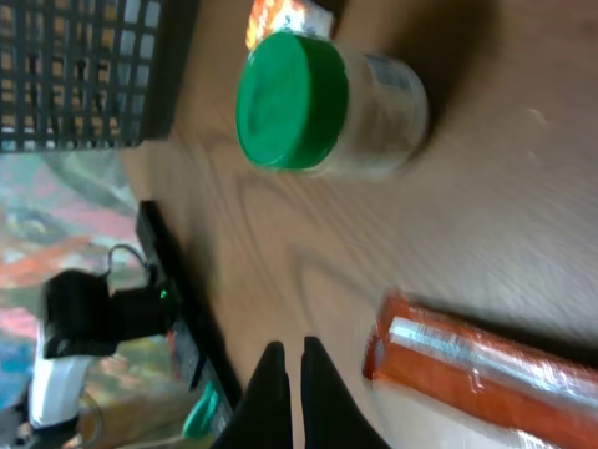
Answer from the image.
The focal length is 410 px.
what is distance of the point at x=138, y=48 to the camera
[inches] 18.1
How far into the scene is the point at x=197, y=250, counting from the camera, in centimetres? 48.7
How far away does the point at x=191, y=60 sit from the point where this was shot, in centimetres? 49.3
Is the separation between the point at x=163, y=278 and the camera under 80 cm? Yes.
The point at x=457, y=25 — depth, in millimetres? 204
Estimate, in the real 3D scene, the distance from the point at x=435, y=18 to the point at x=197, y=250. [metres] 0.363
